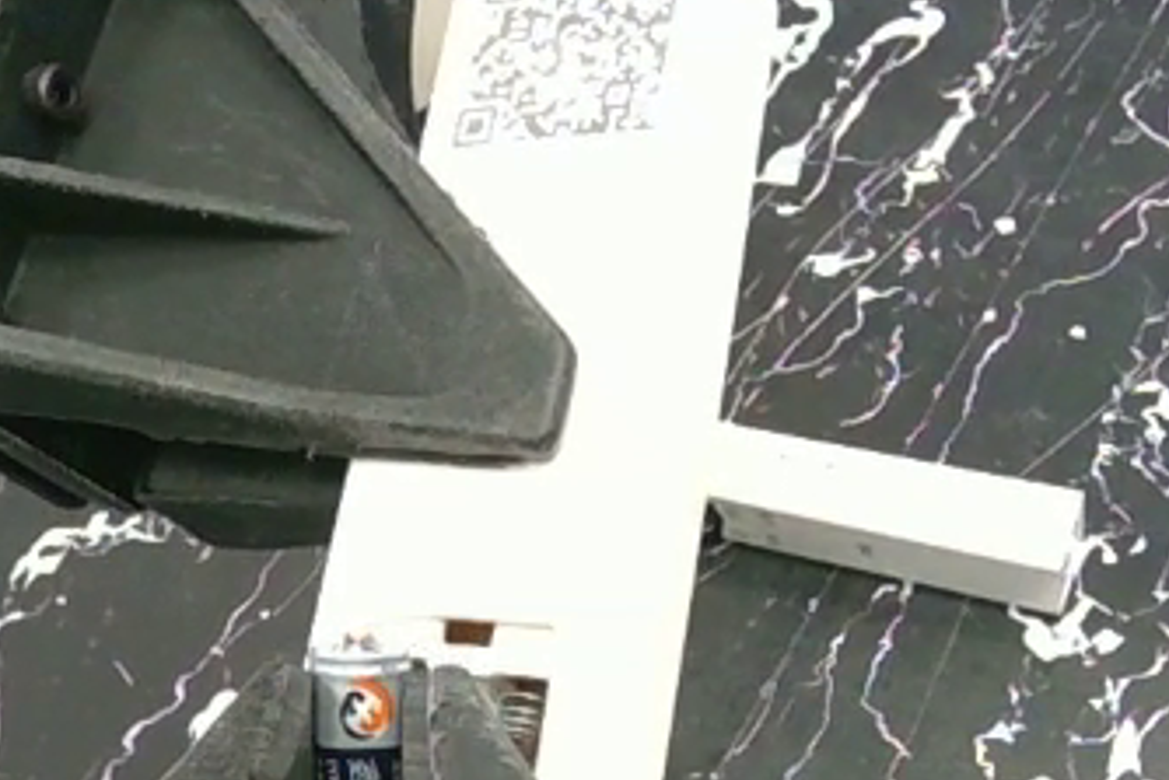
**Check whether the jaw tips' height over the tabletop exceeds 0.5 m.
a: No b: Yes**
a

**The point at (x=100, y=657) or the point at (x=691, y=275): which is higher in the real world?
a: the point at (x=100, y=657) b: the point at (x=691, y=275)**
b

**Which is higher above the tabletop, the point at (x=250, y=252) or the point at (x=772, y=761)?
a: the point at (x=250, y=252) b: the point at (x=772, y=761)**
a

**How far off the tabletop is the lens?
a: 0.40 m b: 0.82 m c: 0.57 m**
a

